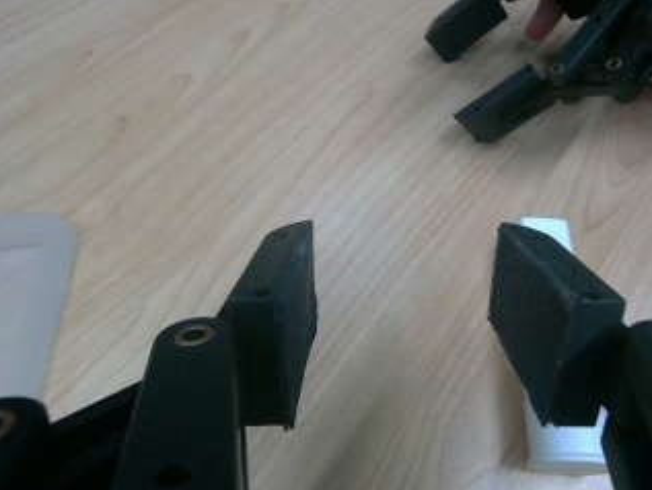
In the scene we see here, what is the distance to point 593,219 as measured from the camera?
0.188 m

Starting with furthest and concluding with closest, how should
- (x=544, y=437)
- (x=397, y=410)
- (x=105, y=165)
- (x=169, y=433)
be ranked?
(x=105, y=165)
(x=397, y=410)
(x=544, y=437)
(x=169, y=433)

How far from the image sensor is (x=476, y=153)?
213 millimetres

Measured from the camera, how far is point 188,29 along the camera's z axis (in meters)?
0.282

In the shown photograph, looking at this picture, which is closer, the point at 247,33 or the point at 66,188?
the point at 66,188

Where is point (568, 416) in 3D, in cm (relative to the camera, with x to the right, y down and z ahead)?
(4.2, 3.0, 7.3)

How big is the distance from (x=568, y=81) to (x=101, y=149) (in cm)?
21.9

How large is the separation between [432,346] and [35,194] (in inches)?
7.64

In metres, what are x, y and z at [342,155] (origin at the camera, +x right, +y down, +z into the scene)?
(0.009, -0.044, 0.218)

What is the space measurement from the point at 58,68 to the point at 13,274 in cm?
13.7

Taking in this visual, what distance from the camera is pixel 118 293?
188 mm

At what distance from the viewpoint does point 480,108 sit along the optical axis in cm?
19.4

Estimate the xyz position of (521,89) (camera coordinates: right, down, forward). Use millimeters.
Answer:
(84, -67, 185)

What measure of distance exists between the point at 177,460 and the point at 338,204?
0.159m

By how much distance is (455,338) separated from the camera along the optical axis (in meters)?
0.166

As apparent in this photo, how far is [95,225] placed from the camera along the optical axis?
0.681ft

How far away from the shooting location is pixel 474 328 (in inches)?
6.58

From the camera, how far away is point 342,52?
26.1cm

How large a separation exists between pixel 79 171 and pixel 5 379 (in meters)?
0.100

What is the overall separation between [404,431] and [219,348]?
4.09 inches

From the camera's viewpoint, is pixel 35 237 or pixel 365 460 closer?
pixel 365 460

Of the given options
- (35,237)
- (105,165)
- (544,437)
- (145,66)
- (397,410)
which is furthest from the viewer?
(145,66)

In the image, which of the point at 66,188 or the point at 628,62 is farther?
the point at 66,188
